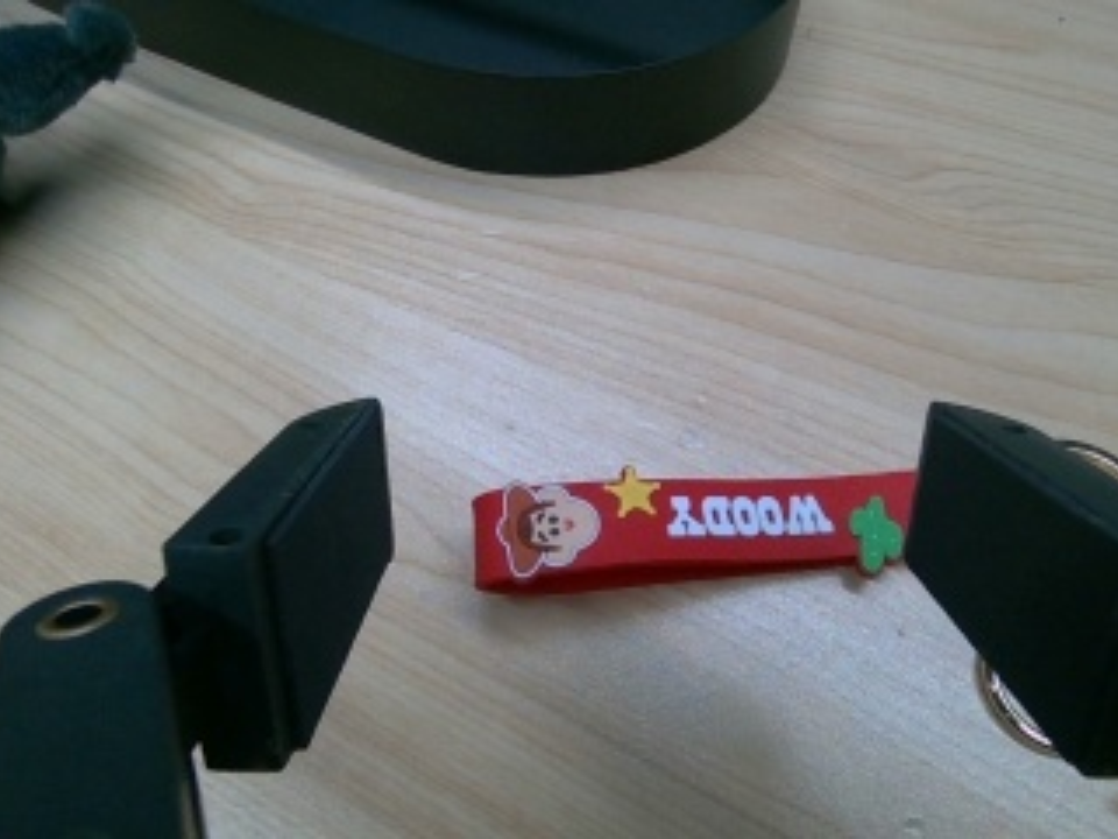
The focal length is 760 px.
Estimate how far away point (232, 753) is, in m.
0.070
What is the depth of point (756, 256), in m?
0.188
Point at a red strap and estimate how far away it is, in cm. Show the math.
Position in the image: (630, 533)
Edges: (691, 479), (698, 577)
Span in pixels = √((698 - 691)² + (577 - 479)²) = 98 px
True span ≈ 1.8 cm
Depth = focal length × true span / span in pixels = 760 × 1.8 / 98 = 14.0 cm
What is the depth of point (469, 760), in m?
0.126
